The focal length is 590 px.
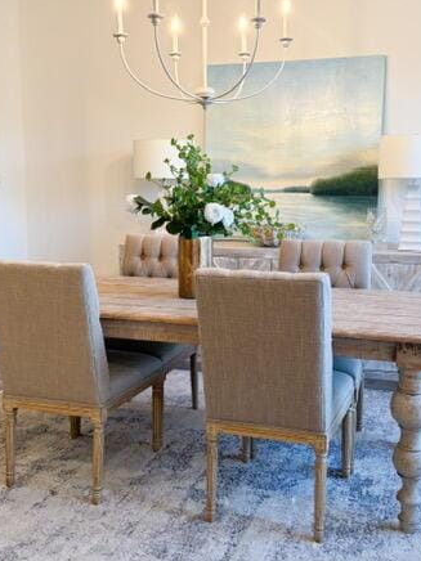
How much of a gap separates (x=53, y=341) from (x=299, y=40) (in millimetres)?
2867

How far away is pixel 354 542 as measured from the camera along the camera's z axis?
2.13 m

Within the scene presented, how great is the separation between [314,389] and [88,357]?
885mm

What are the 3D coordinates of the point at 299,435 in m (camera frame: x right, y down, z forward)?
(0.32, 0.56, 2.13)

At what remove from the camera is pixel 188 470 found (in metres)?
2.70

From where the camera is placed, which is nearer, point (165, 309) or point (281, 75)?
point (165, 309)

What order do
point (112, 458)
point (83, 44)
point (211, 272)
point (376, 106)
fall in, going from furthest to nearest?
point (83, 44)
point (376, 106)
point (112, 458)
point (211, 272)

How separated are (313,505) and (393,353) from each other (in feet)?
2.36

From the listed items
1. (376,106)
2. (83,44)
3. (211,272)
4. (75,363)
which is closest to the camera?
(211,272)

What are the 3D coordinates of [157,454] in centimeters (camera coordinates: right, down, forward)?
(-25, 83, 285)

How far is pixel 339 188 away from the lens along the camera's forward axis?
407cm

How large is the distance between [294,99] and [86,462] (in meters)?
2.75

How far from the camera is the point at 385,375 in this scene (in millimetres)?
3872

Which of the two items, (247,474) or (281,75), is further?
(281,75)

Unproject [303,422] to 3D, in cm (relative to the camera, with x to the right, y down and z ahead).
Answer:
(33, 51, 211)

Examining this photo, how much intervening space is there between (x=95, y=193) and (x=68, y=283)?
2.68m

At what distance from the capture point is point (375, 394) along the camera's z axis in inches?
145

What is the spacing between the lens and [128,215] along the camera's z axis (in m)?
4.71

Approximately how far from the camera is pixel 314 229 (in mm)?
4142

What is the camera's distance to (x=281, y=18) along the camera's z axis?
161 inches

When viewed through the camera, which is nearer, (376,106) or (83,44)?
(376,106)

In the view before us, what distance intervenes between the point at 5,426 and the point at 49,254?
2.65m

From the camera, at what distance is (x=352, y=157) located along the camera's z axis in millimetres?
4029
